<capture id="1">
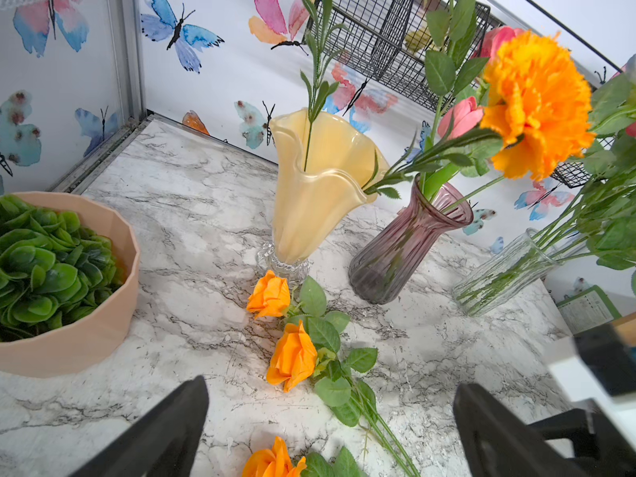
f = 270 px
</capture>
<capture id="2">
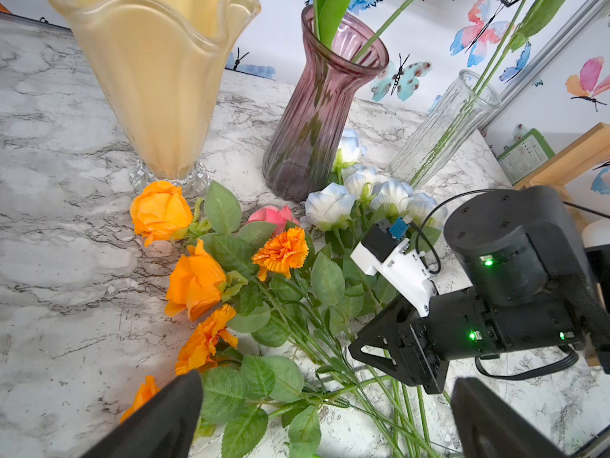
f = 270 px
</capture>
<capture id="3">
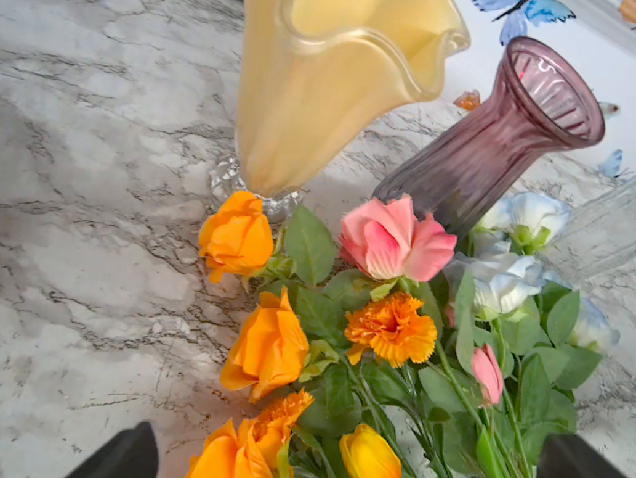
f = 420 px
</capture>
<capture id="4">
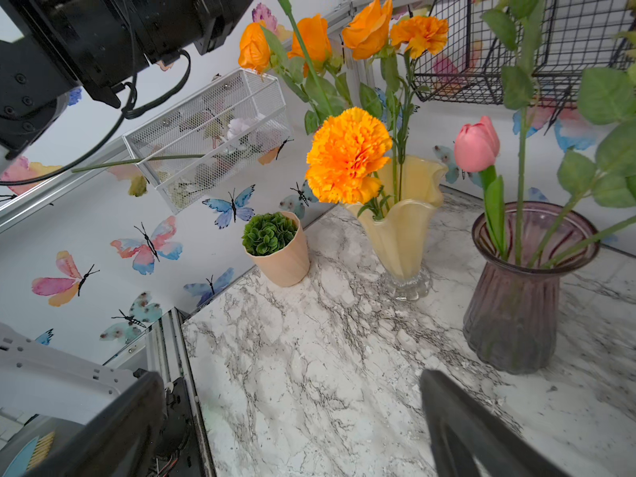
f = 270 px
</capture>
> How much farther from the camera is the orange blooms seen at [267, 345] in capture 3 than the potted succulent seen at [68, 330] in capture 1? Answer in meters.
0.096 m
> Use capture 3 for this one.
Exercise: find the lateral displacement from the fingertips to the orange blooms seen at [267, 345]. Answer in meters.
Left: 0.055 m
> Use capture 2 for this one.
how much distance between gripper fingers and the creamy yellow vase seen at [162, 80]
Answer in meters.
0.230 m
